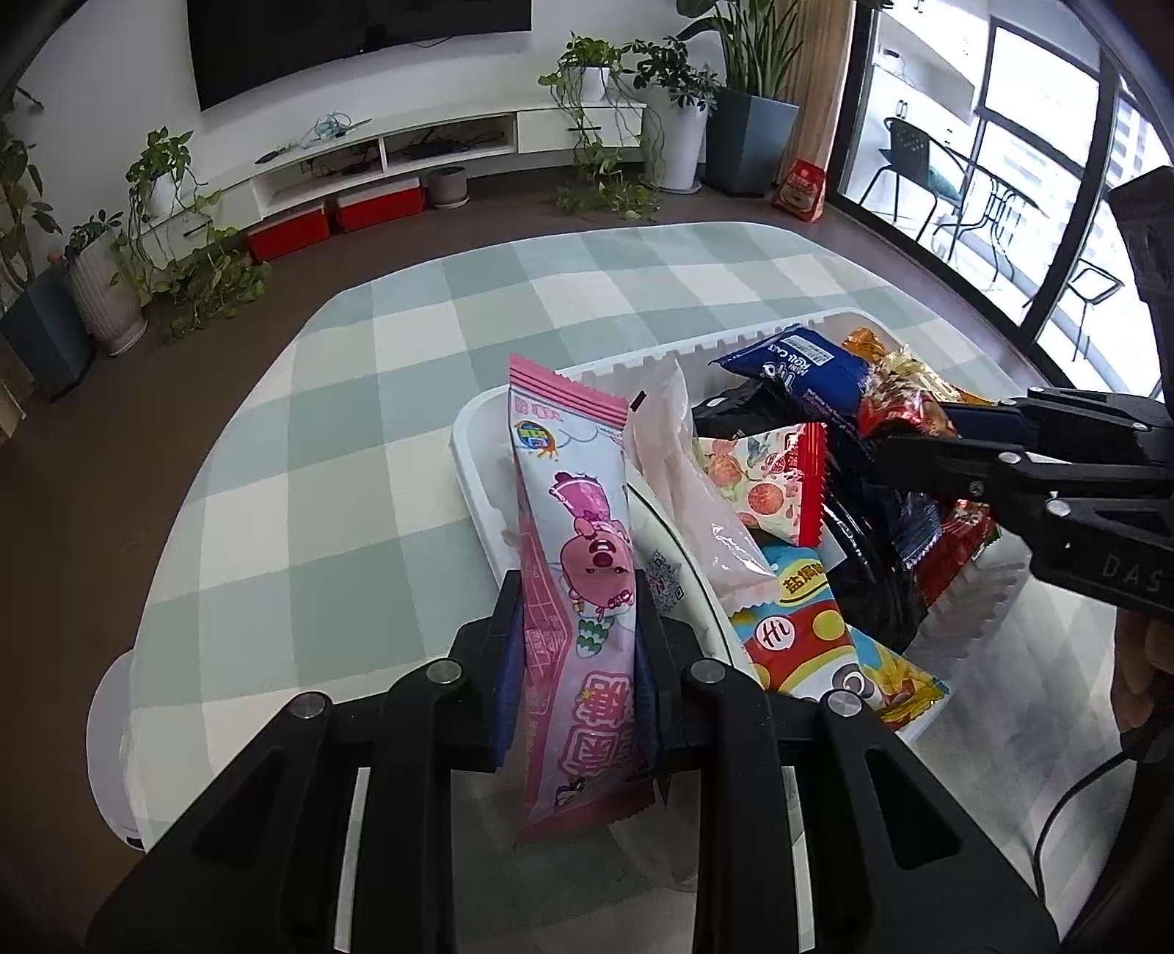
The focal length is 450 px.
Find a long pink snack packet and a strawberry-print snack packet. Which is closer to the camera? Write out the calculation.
Long pink snack packet: at (585, 763), depth ≈ 8.6 cm
Strawberry-print snack packet: at (739, 472), depth ≈ 19.2 cm
Comparison: 8.6 < 19.2
Closer: long pink snack packet
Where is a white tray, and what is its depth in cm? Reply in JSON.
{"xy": [491, 508], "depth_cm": 16.8}
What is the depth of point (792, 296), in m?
0.329
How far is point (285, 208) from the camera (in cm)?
135.0
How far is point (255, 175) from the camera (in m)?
1.134
